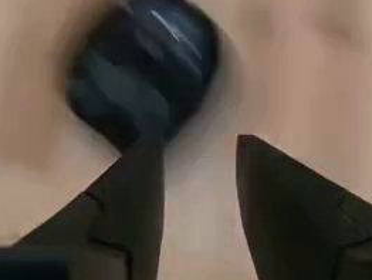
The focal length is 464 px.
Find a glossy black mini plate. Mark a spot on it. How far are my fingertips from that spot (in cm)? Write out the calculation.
Where the fingertips would meet: at (201, 154), depth ≈ 10.9 cm
Glossy black mini plate: at (144, 78), depth ≈ 24.0 cm
Forward = object depth - fingertip depth = 24.0 - 10.9 = 13.1 cm
Right of the fingertips ≈ -1.7 cm
Down from the fingertips ≈ -1.7 cm
Total distance = √(forward² + right² + down²) = √(13.1² + (-1.7)² + (-1.7)²) = 13.3 cm
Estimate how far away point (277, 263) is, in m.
0.080
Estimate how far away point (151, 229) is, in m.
0.078
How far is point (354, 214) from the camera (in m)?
0.067
